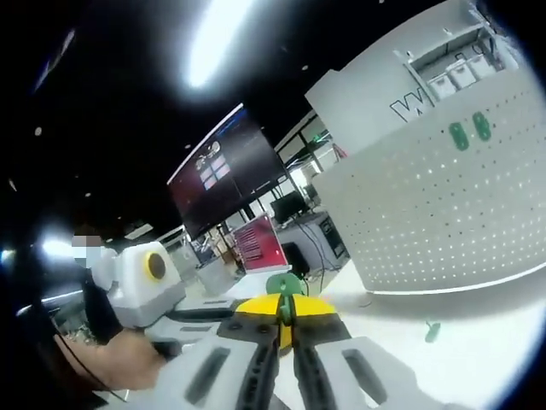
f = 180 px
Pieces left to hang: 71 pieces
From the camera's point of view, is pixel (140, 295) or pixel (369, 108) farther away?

pixel (369, 108)

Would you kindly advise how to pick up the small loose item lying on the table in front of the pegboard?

Please approach it slowly from above and grip it gently, taking care not to bump the pegboard.

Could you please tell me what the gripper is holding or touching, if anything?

The gripper appears to be holding a small green piece between its fingertips.

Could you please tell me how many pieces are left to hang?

71 pieces

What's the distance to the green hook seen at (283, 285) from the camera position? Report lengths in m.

0.13 m

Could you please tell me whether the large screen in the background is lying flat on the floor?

No, it is not.

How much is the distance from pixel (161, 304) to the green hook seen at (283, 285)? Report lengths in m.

0.11 m

